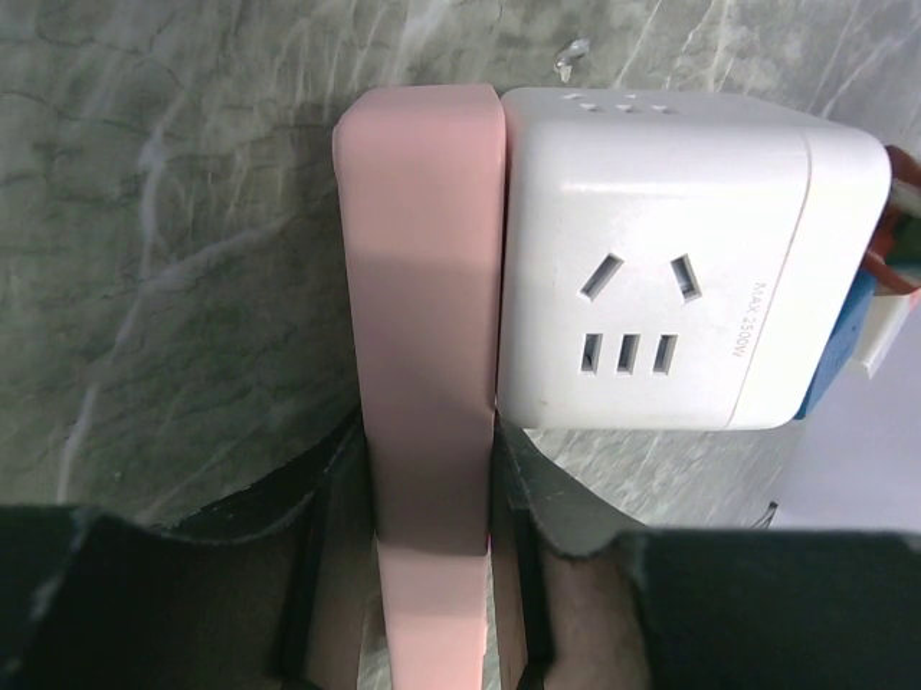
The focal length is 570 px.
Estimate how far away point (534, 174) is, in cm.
8.4
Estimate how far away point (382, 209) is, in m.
0.089
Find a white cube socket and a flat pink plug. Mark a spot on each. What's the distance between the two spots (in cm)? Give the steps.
White cube socket: at (675, 260), depth ≈ 8.8 cm
Flat pink plug: at (425, 329), depth ≈ 9.9 cm
Gap across the image ≈ 4.1 cm
Depth gap = 9.9 − 8.8 = 1.1 cm
Distance = √(gap across the image² + depth gap²) = √(4.1² + 1.1²) = 4.2 cm
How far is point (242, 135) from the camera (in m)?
0.105
